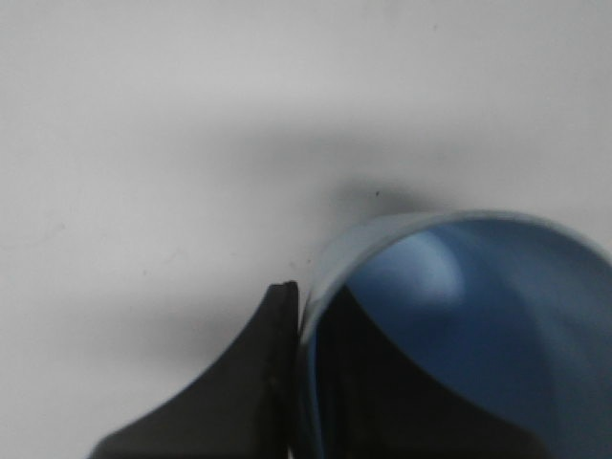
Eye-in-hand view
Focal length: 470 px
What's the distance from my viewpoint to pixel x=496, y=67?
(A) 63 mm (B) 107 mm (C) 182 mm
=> C
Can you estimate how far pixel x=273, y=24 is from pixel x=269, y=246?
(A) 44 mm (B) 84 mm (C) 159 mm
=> B
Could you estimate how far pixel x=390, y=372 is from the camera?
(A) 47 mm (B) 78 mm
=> B
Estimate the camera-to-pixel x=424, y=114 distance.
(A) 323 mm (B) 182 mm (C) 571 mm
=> B
